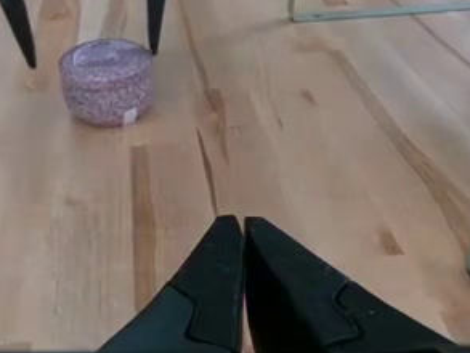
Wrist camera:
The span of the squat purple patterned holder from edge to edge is 6 centimetres.
